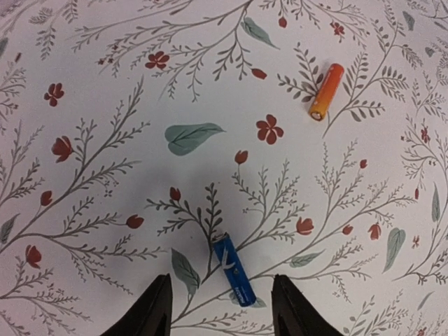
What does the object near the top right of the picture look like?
A small orange cylinder, like a battery
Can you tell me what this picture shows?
Two small battery-like cylinders, one orange and one blue, lie on a pale cloth with a leaf and flower print, with dark gripper tips at the bottom edge.
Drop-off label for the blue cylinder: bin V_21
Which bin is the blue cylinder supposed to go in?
The blue cylinder should go in bin V_21.
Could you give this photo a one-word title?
Batteries
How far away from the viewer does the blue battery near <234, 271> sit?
4.8in
